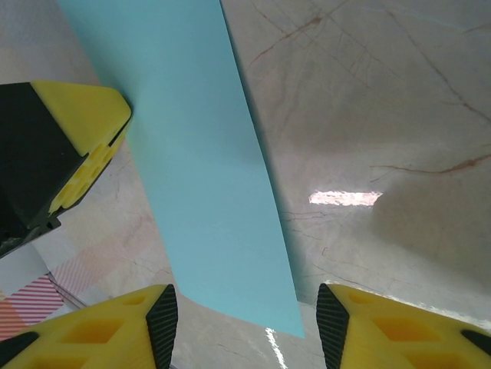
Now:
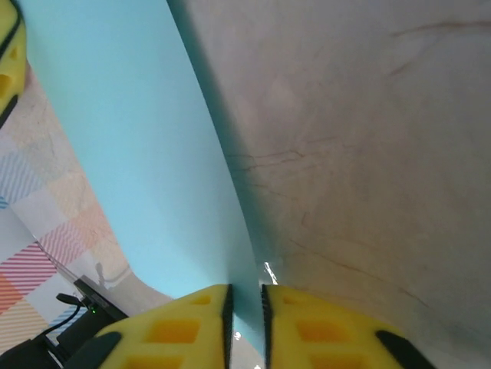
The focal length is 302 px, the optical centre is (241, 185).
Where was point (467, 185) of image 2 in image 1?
[407, 234]
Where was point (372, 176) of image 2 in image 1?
[363, 228]
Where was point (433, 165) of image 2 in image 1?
[391, 224]
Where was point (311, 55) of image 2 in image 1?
[332, 168]
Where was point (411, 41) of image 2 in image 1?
[378, 171]
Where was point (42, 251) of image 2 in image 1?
[51, 283]
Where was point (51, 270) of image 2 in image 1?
[57, 303]
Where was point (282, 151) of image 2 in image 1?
[313, 212]
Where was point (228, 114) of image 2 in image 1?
[281, 189]
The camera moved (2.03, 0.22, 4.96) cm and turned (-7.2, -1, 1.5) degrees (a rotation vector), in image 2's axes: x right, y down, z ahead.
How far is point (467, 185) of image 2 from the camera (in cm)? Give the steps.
In image 1: (407, 234)
Lens distortion: small
Without the rotation = (407, 234) rotated by (7.2, 1, -1.5) degrees = (413, 192)
Disparity in x = 413 - 467 = -54 px
Pixels from centre = 413 - 241 = 172 px
Depth = (focal length * move right - pixels from centre * move ahead) / disparity = (302 * 2.03 - 172 * 4.96) / (-54) = (613.06 - 853.12) / (-54) = -240.06 / (-54) = 4.4 cm
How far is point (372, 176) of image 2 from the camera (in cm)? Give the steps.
In image 1: (363, 228)
Lens distortion: small
Without the rotation = (363, 228) rotated by (7.2, 1, -1.5) degrees = (369, 187)
Disparity in y = 187 - 176 = 11 px
Pixels from centre = 187 - 185 = 2 px
Depth = (focal length * move down - pixels from centre * move ahead) / disparity = (302 * 0.22 - 2 * 4.96) / 11 = (66.44 - 9.92) / 11 = 56.52 / 11 = 5.1 cm
